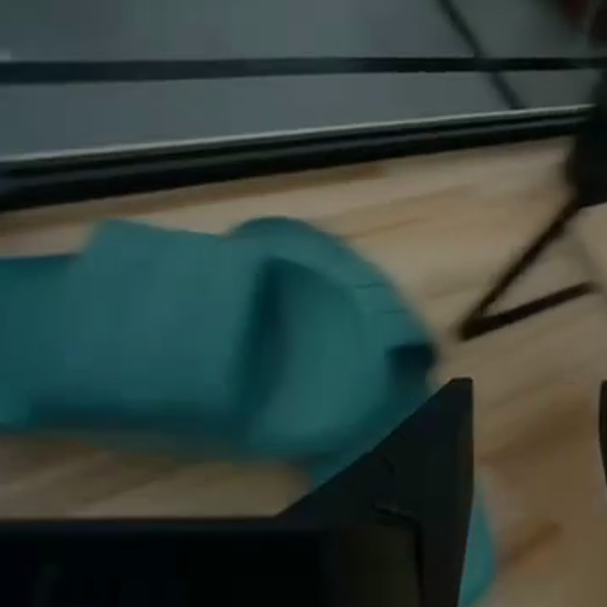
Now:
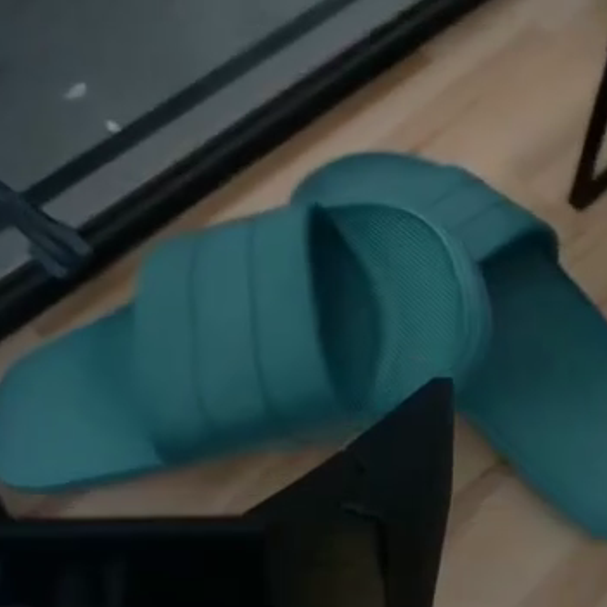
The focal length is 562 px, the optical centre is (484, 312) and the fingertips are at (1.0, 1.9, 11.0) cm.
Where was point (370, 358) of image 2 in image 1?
[271, 394]
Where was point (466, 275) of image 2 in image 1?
[374, 358]
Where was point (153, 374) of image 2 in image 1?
[72, 337]
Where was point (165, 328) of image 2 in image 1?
[100, 300]
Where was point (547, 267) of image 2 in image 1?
[419, 376]
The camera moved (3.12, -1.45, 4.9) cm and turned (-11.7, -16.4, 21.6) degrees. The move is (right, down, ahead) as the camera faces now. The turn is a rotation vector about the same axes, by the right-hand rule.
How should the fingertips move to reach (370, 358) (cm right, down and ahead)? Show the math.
Match in image 1: (271, 394)
Lens distortion: small
Corrected for the turn = (271, 394) rotated by (11.7, 16.4, -21.6) degrees = (461, 317)
Shift in x = 461 - 370 = 91 px
Pixels from centre = 461 - 484 = -23 px
Depth = (focal length * move right - pixels from centre * move ahead) / shift = (562 * 3.12 - (-23) * 4.9) / 91 = (1753.44 - (-112.7)) / 91 = 1866.14 / 91 = 20.5 cm
Right of the camera = (x - centre x) * depth / focal length = (370 - 484) * 20.5 / 562 = -4.2 cm
Down from the camera = (y - centre y) * depth / focal length = (358 - 312) * 20.5 / 562 = 1.7 cm
From the fingertips = (right, down, depth) - fingertips = (-4.2, 1.7, 20.5) - (1.0, 1.9, 11.0) = (-5.2, -0.2, 9.5) cm
Is that point where the fingertips would close? no
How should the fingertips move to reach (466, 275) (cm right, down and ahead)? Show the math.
Match in image 1: (374, 358)
Lens distortion: small
Corrected for the turn = (374, 358) rotated by (11.7, 16.4, -21.6) degrees = (536, 252)
Shift in x = 536 - 466 = 70 px
Pixels from centre = 536 - 484 = 52 px
Depth = (focal length * move right - pixels from centre * move ahead) / shift = (562 * 3.12 - 52 * 4.9) / 70 = (1753.44 - 254.8) / 70 = 1498.64 / 70 = 21.4 cm
Right of the camera = (x - centre x) * depth / focal length = (466 - 484) * 21.4 / 562 = -0.7 cm
Down from the camera = (y - centre y) * depth / focal length = (275 - 312) * 21.4 / 562 = -1.4 cm
From the fingertips = (right, down, depth) - fingertips = (-0.7, -1.4, 21.4) - (1.0, 1.9, 11.0) = (-1.7, -3.3, 10.4) cm
Is that point where the fingertips would close? no
